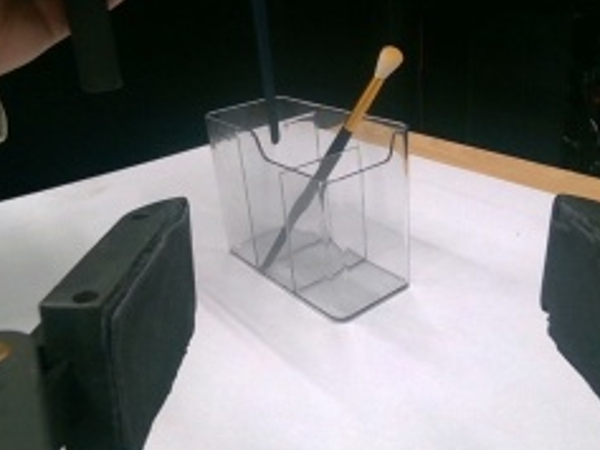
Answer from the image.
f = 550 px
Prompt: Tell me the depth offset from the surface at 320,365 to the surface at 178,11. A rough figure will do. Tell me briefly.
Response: Looks like 87 centimetres.

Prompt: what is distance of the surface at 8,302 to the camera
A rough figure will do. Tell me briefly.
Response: I'd estimate 36 centimetres.

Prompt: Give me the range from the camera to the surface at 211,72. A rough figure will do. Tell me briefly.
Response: Its depth is about 124 centimetres.

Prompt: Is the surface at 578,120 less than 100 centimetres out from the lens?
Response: no

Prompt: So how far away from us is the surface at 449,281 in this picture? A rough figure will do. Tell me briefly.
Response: Depth: 34 centimetres.

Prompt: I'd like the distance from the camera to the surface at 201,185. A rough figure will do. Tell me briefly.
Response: About 52 centimetres.

